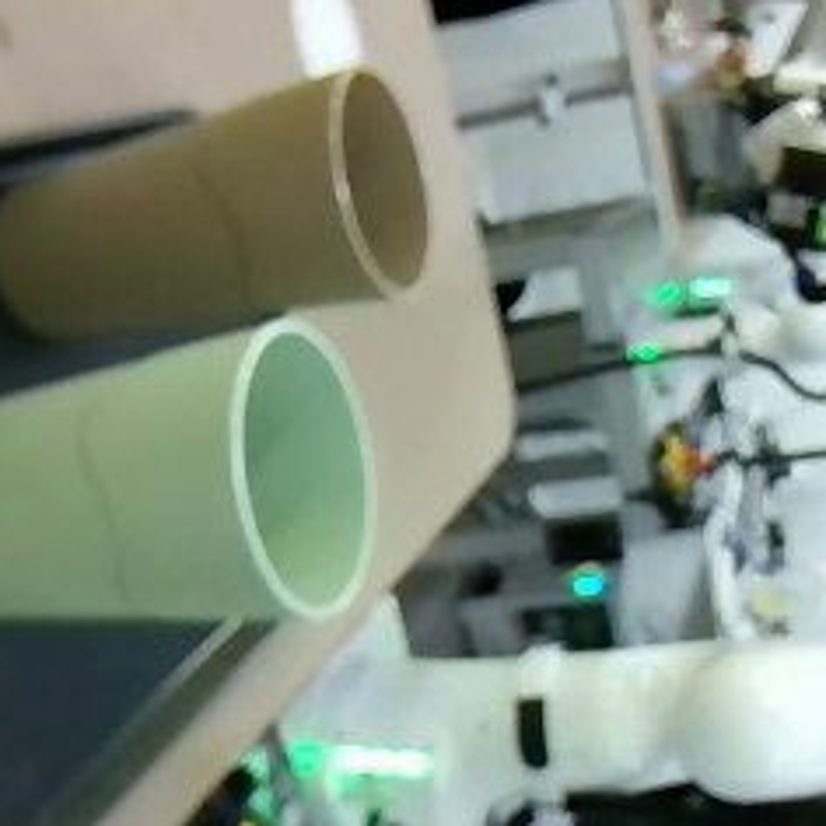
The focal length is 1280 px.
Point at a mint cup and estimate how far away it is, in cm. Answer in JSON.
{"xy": [187, 484], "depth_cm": 33.0}
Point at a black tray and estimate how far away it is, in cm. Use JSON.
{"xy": [33, 726], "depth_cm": 48.2}
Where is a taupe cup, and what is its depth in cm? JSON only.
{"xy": [274, 204], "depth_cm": 41.5}
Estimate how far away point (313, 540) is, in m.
0.397
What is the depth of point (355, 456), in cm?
40.0
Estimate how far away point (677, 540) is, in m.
2.664
